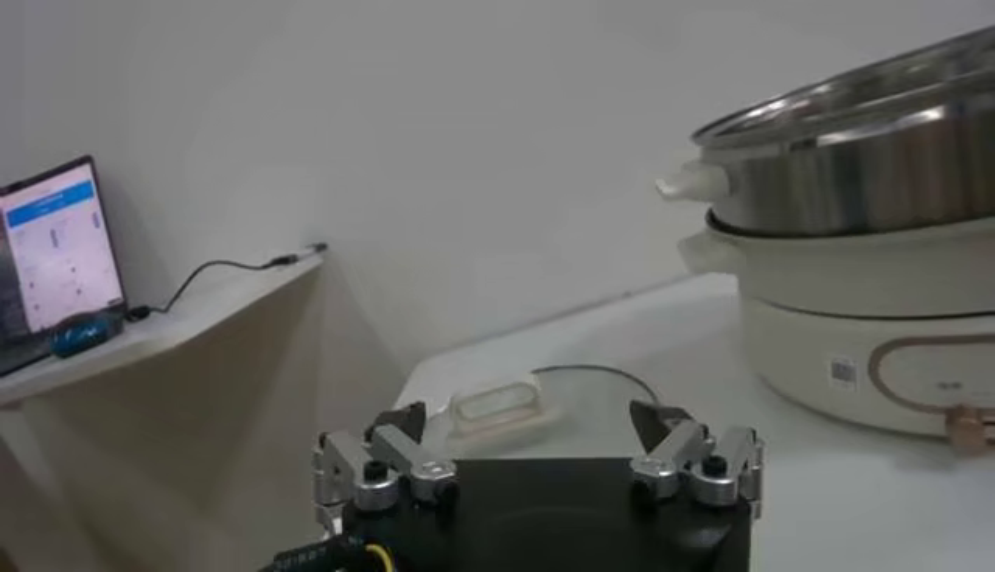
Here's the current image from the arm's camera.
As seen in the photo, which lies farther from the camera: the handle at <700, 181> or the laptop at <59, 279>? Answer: laptop
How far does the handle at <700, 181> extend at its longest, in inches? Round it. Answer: 2
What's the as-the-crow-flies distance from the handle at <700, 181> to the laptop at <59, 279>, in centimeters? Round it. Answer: 89
